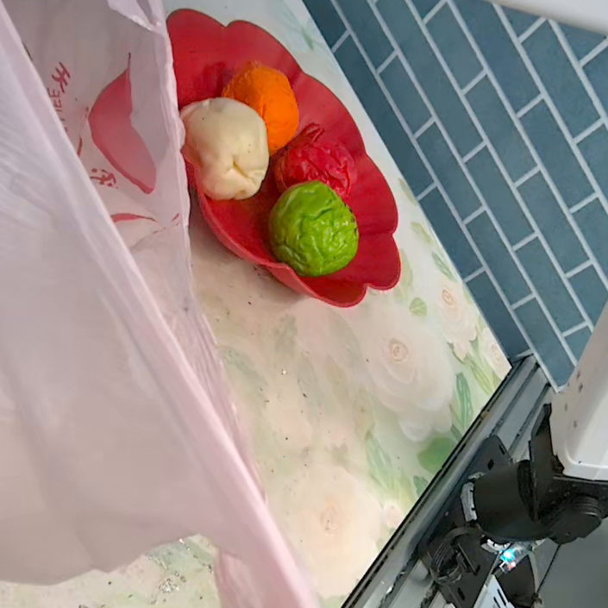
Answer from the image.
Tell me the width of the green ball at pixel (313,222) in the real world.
About 7.2 centimeters
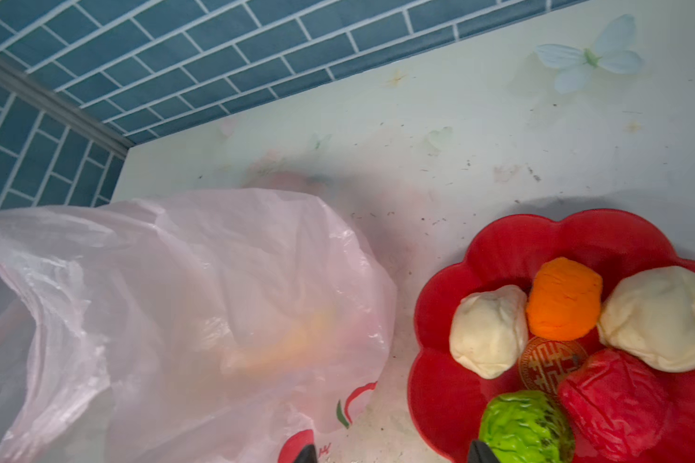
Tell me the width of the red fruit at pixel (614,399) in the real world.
About 6.4 centimeters
